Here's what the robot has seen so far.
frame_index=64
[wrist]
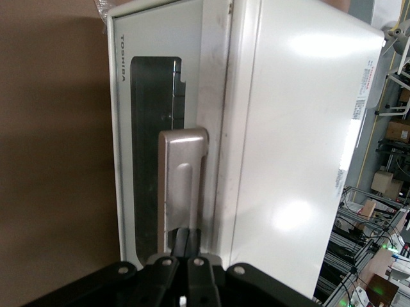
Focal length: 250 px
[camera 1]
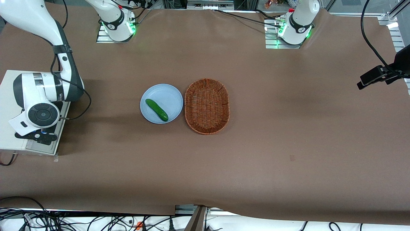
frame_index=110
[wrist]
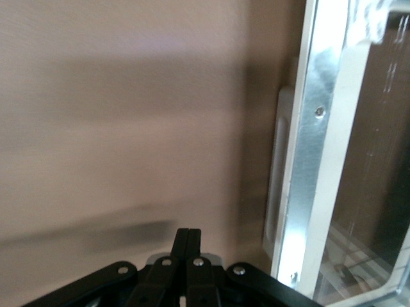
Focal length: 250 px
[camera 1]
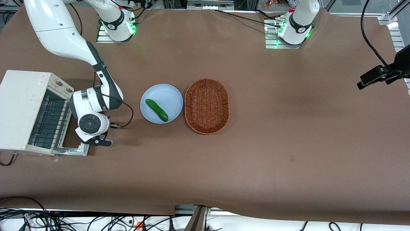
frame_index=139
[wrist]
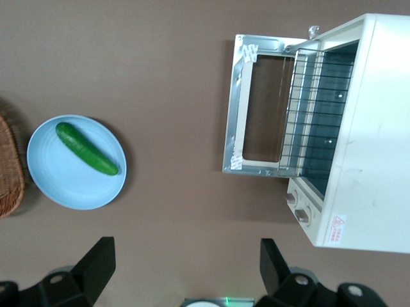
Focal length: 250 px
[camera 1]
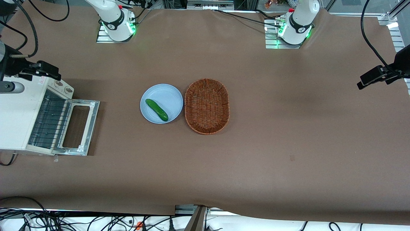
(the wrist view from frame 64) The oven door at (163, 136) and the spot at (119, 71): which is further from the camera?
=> That's the spot at (119, 71).
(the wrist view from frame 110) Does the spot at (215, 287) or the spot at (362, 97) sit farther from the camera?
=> I'd go with the spot at (362, 97).
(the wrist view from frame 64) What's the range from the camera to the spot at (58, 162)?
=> Its depth is about 0.273 meters.
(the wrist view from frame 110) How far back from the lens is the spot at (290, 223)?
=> Its depth is about 0.163 meters.
